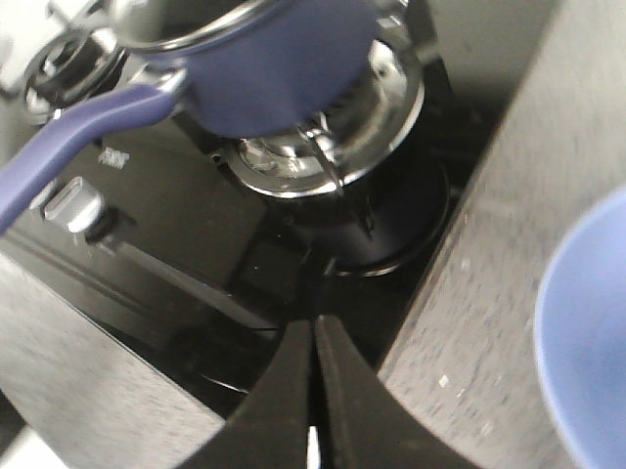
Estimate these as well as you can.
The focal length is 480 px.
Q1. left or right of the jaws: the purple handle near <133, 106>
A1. left

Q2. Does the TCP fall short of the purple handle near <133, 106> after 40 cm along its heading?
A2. nope

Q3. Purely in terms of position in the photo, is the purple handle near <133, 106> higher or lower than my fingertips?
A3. higher

